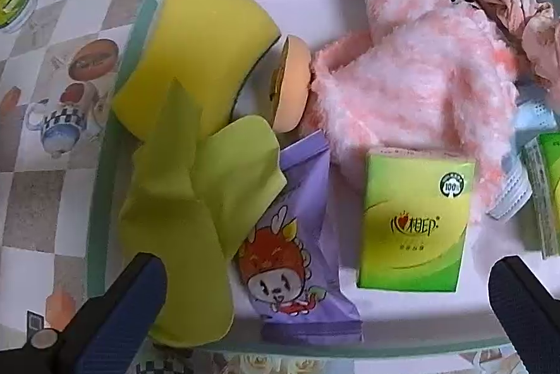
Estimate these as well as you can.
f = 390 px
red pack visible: no
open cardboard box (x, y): not in view
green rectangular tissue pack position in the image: (413, 221)
